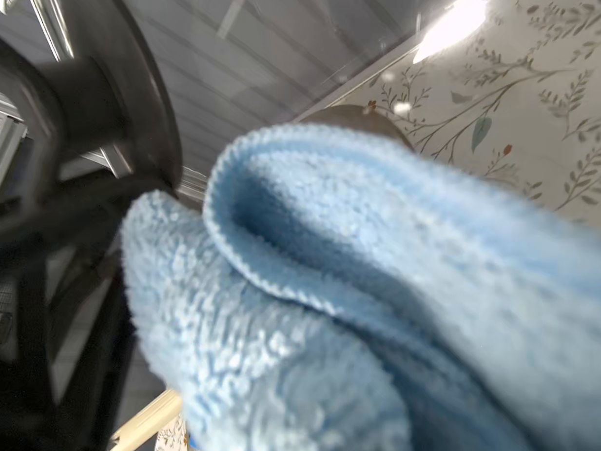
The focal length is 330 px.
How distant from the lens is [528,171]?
0.252m

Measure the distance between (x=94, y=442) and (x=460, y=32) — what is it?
16.22 inches

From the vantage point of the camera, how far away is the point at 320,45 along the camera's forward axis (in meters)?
0.444

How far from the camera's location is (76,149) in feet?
0.287

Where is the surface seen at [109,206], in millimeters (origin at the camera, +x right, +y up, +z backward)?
(-49, 5, -87)

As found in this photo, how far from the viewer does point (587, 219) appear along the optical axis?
0.216m

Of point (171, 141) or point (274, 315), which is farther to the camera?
point (171, 141)

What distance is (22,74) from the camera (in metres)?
0.075

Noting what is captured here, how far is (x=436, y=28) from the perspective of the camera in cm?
36.4

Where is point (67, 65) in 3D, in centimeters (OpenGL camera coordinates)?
(-6.2, 4.0, -8.9)

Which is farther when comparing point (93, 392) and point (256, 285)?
point (93, 392)

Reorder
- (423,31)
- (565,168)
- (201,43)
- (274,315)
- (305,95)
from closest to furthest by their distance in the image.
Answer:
(274,315)
(565,168)
(423,31)
(201,43)
(305,95)

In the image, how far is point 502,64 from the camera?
0.290 m

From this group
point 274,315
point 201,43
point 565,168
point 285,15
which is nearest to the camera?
point 274,315

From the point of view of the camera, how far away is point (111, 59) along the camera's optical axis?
8.8 cm

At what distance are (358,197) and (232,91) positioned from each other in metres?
0.547

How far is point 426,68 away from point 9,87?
376mm

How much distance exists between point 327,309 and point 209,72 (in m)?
0.537

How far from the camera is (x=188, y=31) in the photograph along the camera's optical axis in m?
0.448

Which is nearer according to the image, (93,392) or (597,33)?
(93,392)

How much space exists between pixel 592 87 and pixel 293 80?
0.378 metres

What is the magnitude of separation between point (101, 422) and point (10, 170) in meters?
0.734

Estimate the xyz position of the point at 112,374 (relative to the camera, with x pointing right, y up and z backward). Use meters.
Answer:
(-0.047, -0.035, -0.085)
